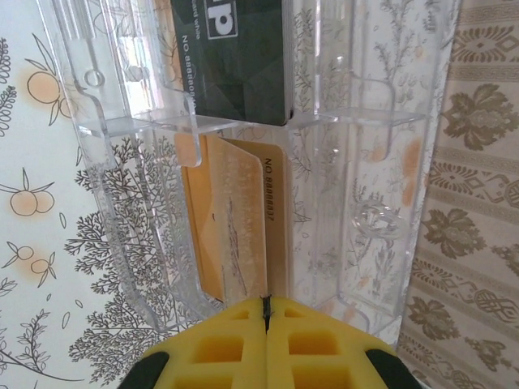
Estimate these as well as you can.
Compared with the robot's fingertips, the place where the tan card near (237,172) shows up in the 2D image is higher.
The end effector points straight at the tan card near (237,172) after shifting 1.0 cm to the left and 3.0 cm up.
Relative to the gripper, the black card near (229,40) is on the left.
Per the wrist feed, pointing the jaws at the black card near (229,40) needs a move up.
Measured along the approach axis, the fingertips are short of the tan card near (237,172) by 4.0 cm.
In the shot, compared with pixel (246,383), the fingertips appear higher.
